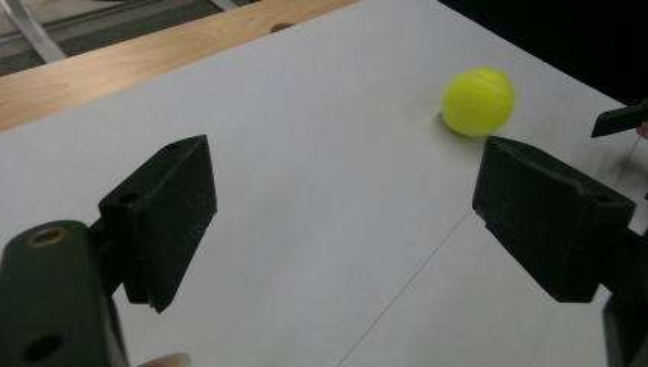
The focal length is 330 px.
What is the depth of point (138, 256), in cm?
6.9
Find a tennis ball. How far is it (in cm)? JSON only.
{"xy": [477, 98], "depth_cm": 30.2}
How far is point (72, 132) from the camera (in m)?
0.265
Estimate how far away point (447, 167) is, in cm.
31.8
